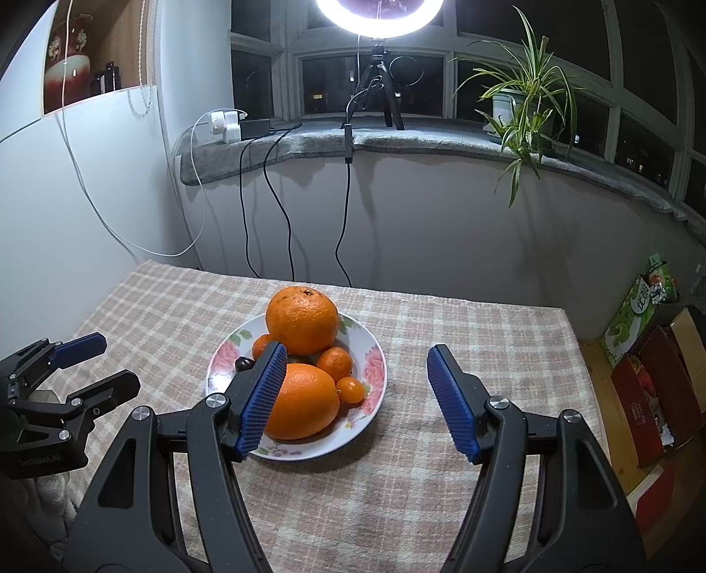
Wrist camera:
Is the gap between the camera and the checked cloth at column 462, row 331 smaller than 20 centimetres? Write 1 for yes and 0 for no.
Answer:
0
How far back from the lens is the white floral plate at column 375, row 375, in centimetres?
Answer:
24.0 centimetres
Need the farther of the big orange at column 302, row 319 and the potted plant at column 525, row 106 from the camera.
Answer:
the potted plant
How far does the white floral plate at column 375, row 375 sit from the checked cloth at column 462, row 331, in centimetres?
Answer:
13.9 centimetres
